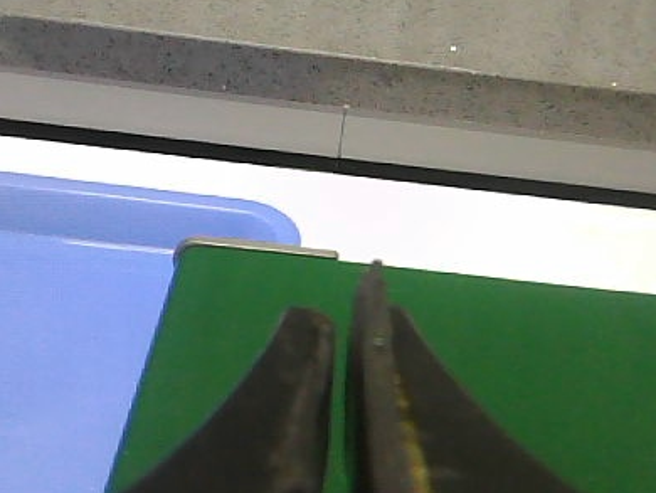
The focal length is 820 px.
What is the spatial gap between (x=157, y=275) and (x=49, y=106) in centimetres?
17.1

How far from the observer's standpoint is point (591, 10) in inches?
25.56

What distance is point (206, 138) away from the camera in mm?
588

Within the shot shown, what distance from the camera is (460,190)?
595mm

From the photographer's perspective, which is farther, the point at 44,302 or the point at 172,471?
the point at 44,302

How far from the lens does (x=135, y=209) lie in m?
0.497

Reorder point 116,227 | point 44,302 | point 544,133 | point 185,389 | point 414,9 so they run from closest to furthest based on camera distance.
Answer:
1. point 185,389
2. point 44,302
3. point 116,227
4. point 544,133
5. point 414,9

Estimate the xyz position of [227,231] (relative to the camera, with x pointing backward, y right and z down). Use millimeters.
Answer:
(-501, -61, -9)

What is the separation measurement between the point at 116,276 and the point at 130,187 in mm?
55

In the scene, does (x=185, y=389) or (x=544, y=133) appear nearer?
(x=185, y=389)

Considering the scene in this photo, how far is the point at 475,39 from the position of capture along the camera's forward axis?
0.580 meters

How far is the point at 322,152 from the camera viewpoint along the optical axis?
589 millimetres

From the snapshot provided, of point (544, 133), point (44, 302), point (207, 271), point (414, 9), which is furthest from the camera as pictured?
point (414, 9)

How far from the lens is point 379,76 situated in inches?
21.42

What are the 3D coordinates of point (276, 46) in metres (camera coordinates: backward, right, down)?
(-0.536, -0.034, -0.132)

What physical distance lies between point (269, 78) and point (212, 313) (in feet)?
0.735

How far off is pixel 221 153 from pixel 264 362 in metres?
0.508

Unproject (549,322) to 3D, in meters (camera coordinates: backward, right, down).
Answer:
(-0.394, 0.105, 0.036)

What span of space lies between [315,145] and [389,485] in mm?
517

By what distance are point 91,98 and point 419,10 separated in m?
0.249

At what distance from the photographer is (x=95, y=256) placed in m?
0.500

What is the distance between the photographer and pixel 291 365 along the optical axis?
0.100m

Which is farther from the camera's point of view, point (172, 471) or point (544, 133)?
point (544, 133)
